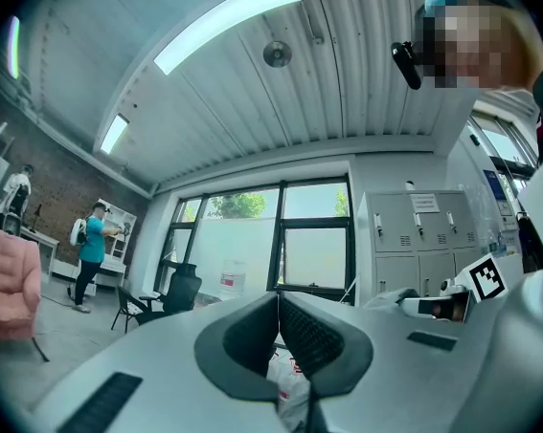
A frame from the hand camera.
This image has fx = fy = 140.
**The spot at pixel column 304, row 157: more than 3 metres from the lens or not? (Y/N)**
N

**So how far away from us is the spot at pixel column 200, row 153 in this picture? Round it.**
roughly 2.4 metres

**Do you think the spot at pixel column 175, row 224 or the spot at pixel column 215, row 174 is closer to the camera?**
the spot at pixel column 215, row 174

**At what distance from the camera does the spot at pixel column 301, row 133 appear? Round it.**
roughly 1.9 metres

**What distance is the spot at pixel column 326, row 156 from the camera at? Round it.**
roughly 1.9 metres

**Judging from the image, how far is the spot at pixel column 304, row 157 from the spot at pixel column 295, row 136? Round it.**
roughly 0.3 metres

